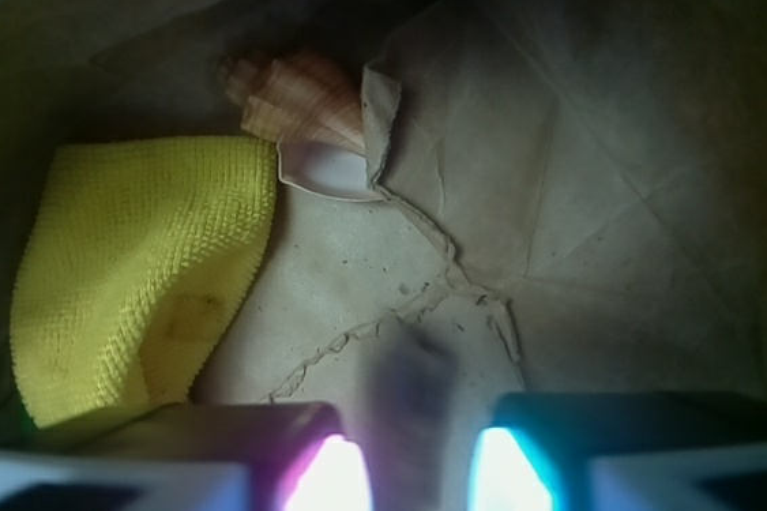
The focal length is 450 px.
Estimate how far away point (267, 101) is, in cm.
11.4
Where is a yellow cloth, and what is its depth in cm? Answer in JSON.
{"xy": [149, 235], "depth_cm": 12.6}
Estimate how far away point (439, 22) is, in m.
0.120
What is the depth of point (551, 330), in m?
0.131
